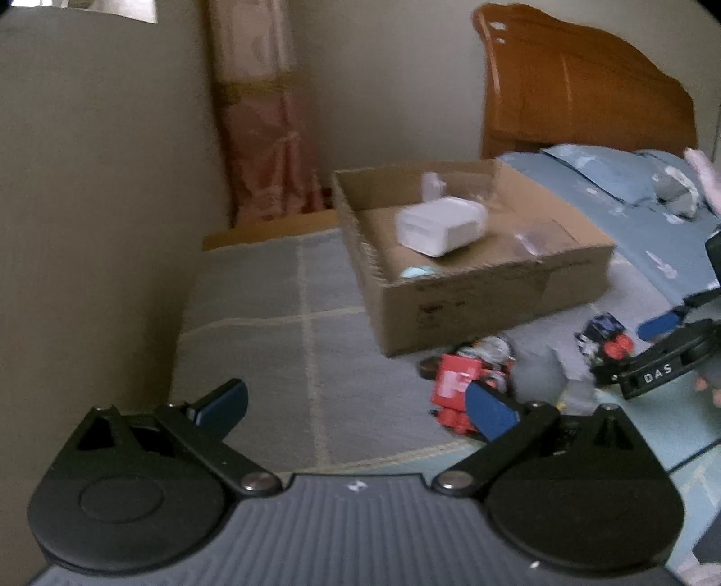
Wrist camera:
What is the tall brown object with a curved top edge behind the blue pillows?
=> It is a wooden headboard.
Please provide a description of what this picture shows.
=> A black gripper with blue pads faces several small red and grey items and a brown box on a fabric-covered surface, with a wooden headboard and a pink curtain in the background.
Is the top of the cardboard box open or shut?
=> The top of the cardboard box is open.
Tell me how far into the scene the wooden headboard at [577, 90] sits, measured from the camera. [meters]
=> 0.916 metres.
